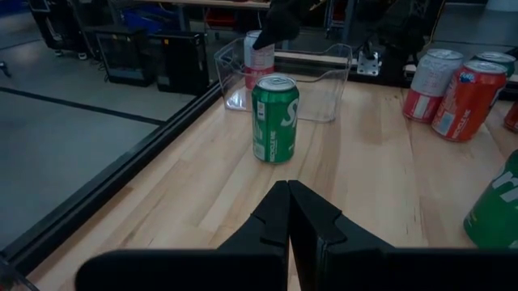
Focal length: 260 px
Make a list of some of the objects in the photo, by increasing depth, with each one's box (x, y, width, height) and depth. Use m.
green soda can: [464, 150, 54, 98]; 0.263 m
green soda can: [252, 74, 47, 89]; 0.332 m
orange soda can: [432, 61, 75, 80]; 0.397 m
green soda can: [473, 52, 43, 26]; 0.433 m
white and red can: [403, 49, 60, 74]; 0.441 m
clear plastic bin: [214, 38, 138, 84]; 0.549 m
black computer case: [149, 31, 61, 64]; 2.439 m
black computer case: [91, 25, 64, 61]; 2.667 m
black computer case: [28, 0, 59, 53]; 3.319 m

